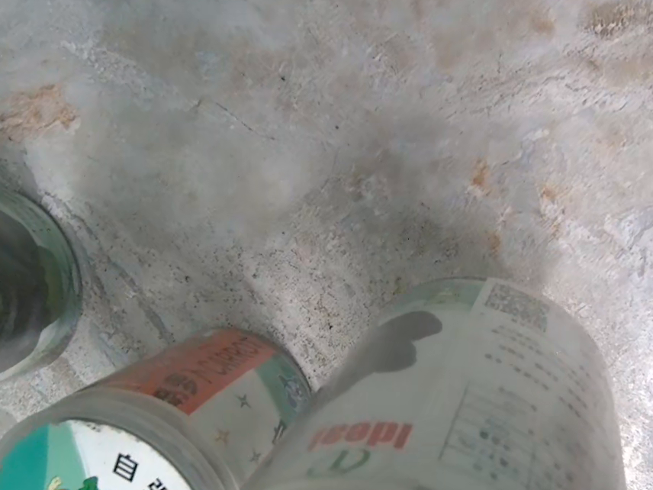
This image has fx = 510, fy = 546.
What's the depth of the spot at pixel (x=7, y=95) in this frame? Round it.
The depth is 26 centimeters.
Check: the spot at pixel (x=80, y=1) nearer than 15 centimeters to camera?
no
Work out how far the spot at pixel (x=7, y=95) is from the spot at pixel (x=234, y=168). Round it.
About 11 centimeters apart.
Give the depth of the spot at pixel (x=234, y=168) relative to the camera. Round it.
It's 23 centimeters away.
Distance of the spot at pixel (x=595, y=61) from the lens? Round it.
That's 18 centimeters.
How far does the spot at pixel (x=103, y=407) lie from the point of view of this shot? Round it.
About 16 centimeters.
